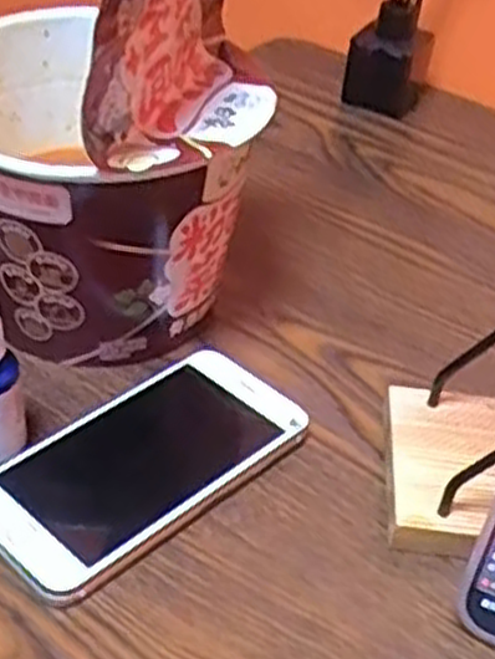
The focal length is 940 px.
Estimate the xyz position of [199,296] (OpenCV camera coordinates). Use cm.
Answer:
(-2.2, -1.4, 42.4)

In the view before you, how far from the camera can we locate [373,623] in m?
0.326

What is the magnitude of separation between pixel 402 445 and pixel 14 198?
18.2cm

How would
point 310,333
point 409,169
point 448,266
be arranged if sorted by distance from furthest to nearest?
point 409,169
point 448,266
point 310,333

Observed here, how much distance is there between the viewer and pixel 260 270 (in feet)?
1.559

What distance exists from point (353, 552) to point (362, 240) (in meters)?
0.207

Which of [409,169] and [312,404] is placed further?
[409,169]

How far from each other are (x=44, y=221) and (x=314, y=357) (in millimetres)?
145

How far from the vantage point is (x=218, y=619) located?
12.63 inches

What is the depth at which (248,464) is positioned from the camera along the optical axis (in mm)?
371

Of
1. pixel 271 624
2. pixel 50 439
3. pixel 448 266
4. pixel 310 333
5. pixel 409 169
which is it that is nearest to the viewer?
pixel 271 624

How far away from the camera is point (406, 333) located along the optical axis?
46.4 centimetres

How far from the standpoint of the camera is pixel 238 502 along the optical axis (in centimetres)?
36.7

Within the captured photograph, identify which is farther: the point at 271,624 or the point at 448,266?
the point at 448,266

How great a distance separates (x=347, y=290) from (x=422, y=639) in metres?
0.203

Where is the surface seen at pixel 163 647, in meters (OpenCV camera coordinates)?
(-0.029, 0.109, 0.314)

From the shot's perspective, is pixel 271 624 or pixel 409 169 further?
pixel 409 169

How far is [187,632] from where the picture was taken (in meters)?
0.317

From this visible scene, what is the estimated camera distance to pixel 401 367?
0.443 meters

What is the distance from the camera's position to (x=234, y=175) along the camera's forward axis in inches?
15.40

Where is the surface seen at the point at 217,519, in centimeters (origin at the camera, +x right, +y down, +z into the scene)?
(-1.2, 7.4, 35.9)

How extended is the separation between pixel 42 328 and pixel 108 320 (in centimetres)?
2.9

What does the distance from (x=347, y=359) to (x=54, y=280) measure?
143 millimetres
